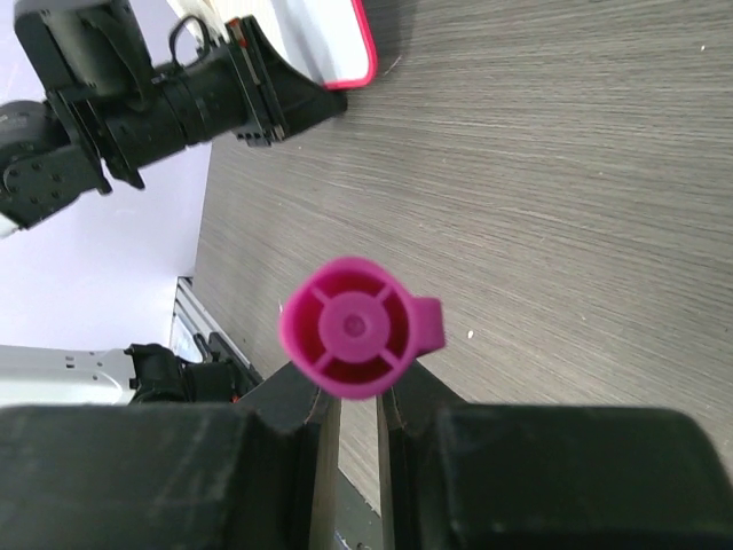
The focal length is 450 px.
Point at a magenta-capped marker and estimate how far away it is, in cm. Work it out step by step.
Position in the image: (355, 329)
Endpoints: (311, 378), (402, 286)
Apparent span = √((402 − 311)² + (378 − 286)²) = 129 px
Actual span ≈ 1.9 cm
Depth = focal length × actual span / apparent span = 450 × 1.9 / 129 = 6.6 cm
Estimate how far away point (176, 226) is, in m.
0.81
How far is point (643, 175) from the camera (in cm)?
23.2
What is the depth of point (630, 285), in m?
0.24
